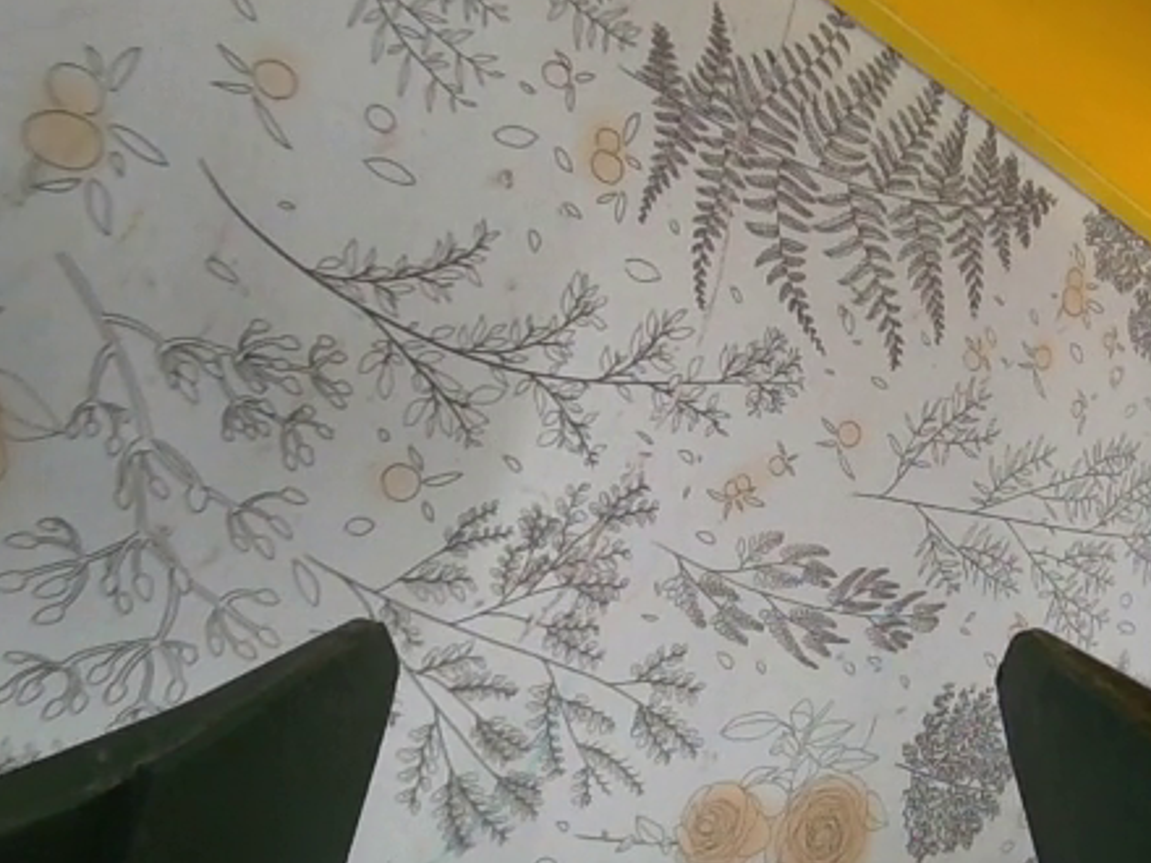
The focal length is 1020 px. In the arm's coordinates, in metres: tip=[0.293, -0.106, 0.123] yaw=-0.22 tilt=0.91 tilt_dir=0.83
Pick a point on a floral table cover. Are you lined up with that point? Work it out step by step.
Floral table cover: pixel (652, 482)
Spot straight below the gripper: (433, 549)
Error right in the image ≈ 0.059 m
Error up in the image ≈ 0.014 m
Image right, in the arm's axes = (cos(yaw), sin(yaw)) = (cos(-0.22), sin(-0.22)) = (0.976, -0.218)
Image up, in the arm's axes = (-sin(yaw), cos(yaw)) = (0.218, 0.976)
Move = error right × image right + error up × image up = 0.059 × (0.976, -0.218) + 0.014 × (0.218, 0.976) = (0.061, 0.001) m
Goal = tip + move = (0.293, -0.106) + (0.061, 0.001) = (0.354, -0.105) m
Length of the move = √(0.061² + 0.001²) = 0.061 m
Lined up (within 0.02 m)? 0.061 ≥ 0.02, so no
